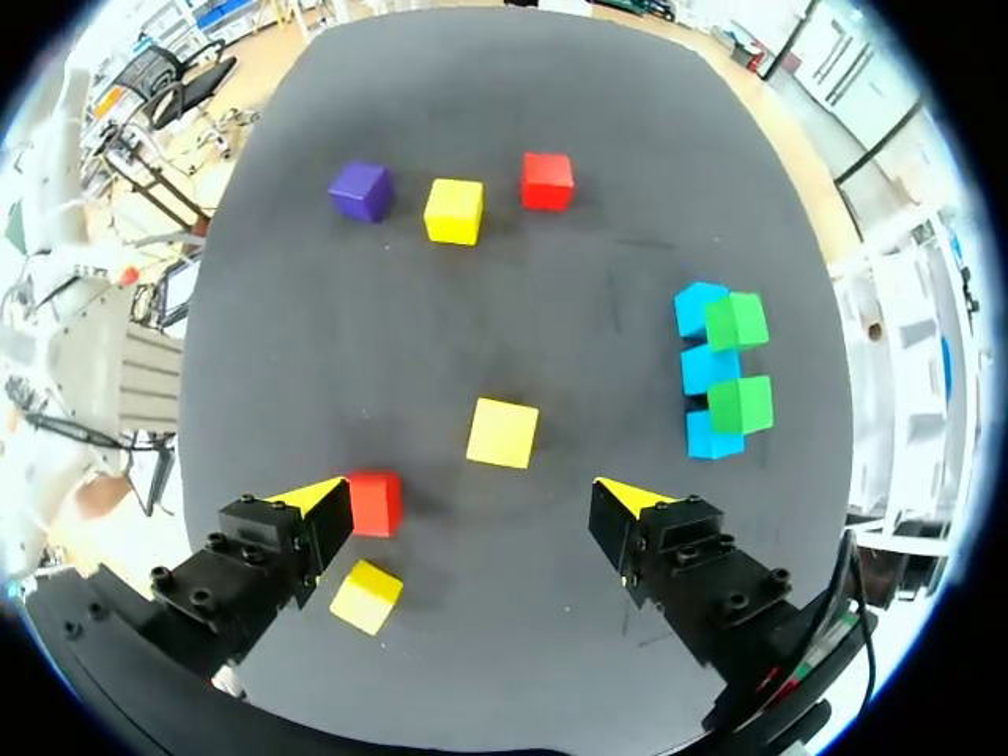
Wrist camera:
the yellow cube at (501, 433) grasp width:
1.2 in
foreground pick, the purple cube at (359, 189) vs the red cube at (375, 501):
the red cube
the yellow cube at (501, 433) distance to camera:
6.2 in
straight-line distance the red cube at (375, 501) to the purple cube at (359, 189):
7.2 in
